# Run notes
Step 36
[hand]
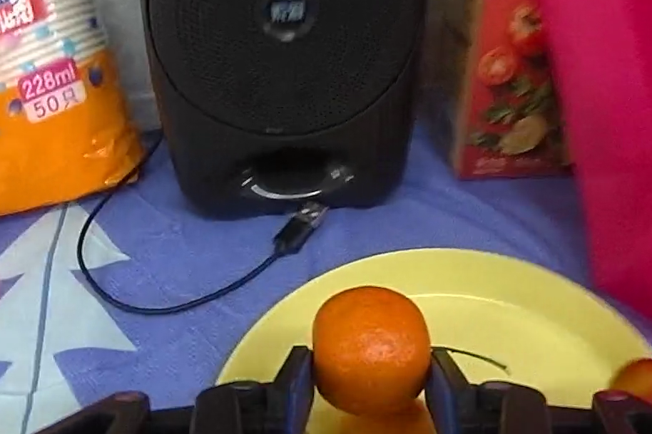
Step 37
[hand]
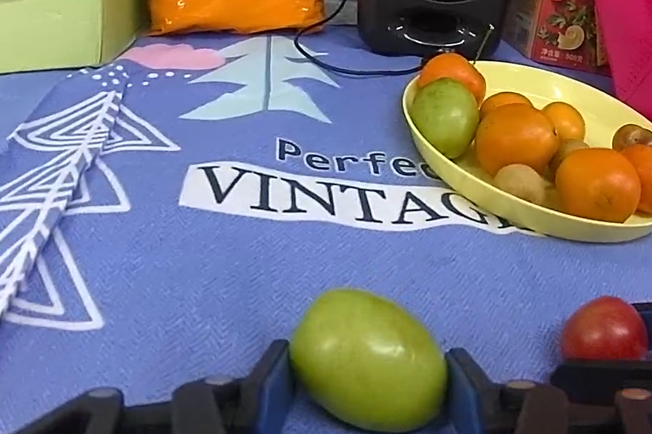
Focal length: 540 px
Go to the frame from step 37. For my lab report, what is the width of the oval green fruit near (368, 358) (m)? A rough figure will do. 0.04 metres
